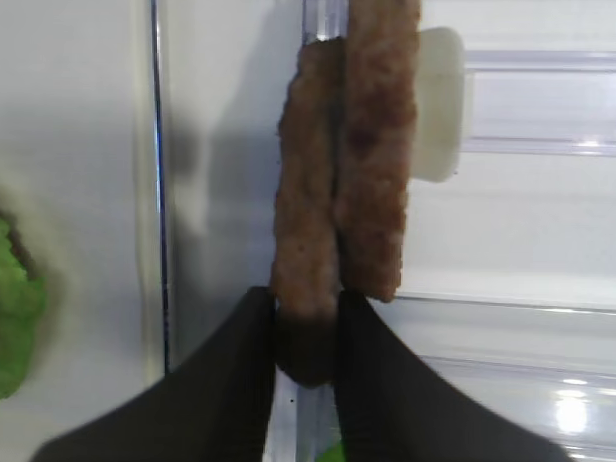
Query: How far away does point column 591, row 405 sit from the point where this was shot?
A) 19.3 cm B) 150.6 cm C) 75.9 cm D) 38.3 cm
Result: A
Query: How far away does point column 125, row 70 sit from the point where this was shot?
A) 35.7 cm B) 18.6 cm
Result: B
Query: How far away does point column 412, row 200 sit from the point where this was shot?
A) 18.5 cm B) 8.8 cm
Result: A
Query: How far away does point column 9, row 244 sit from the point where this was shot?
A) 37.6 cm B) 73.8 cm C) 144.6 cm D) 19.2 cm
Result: D
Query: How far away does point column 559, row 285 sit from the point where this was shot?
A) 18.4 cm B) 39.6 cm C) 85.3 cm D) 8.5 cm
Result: A
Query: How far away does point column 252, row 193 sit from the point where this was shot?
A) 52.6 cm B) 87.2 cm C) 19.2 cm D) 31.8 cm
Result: C
